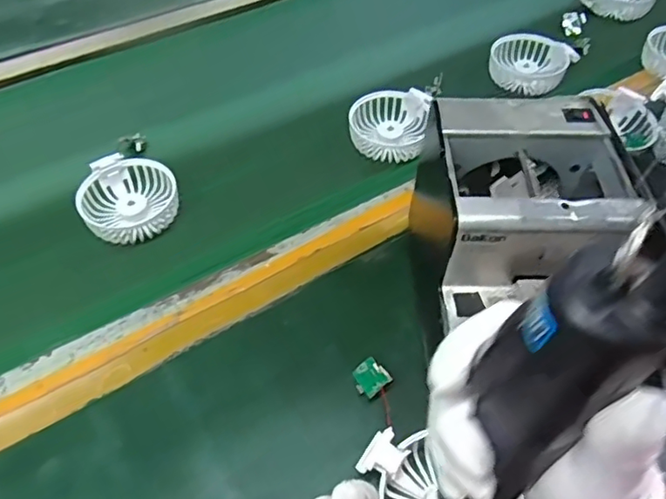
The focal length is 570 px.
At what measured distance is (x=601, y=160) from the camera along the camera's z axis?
1.329 feet

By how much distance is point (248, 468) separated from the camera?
0.40 meters

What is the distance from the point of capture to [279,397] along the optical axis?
429 mm

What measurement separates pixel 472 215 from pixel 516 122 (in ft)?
0.30

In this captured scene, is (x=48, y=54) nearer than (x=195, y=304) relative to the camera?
No

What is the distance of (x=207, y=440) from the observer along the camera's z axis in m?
0.41

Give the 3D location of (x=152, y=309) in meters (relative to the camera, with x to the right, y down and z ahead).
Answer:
(-0.152, 0.050, 0.481)

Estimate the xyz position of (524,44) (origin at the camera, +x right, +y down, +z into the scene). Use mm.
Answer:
(218, -233, 652)

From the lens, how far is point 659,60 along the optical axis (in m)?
0.63

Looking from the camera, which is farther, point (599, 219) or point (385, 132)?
point (385, 132)

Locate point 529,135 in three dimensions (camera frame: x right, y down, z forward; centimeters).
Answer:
(13.6, -7.9, 39.7)

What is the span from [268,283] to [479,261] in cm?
18.5

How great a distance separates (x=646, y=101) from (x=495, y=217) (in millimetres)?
345

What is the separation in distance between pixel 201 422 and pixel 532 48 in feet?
1.74

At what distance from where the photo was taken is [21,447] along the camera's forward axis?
0.41m

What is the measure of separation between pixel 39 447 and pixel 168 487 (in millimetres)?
103

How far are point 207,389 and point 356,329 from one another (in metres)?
0.12

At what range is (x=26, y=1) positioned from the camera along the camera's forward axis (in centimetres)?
80.0

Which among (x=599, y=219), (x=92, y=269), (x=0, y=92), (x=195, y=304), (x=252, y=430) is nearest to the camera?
(x=599, y=219)

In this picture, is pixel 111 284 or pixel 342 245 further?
pixel 111 284

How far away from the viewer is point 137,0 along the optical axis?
0.81m

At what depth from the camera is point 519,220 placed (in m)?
0.35

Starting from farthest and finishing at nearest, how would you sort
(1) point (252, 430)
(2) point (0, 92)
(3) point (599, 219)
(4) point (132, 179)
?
1. (2) point (0, 92)
2. (4) point (132, 179)
3. (1) point (252, 430)
4. (3) point (599, 219)
